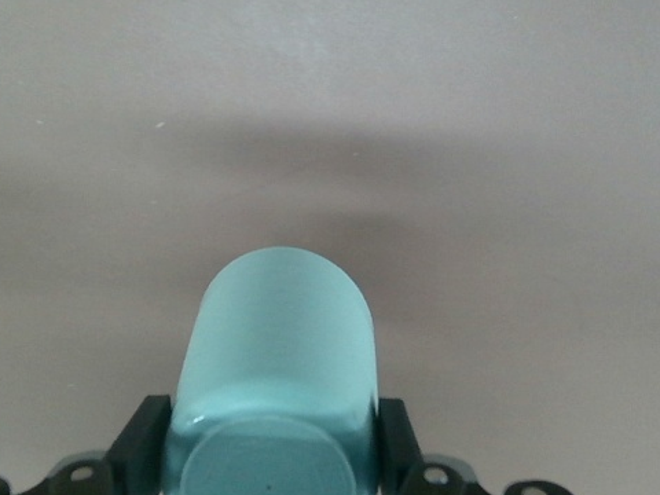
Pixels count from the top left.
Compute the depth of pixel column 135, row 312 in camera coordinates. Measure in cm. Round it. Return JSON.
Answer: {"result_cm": 42}
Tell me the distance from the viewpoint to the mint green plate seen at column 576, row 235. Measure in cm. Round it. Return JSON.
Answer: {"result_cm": null}
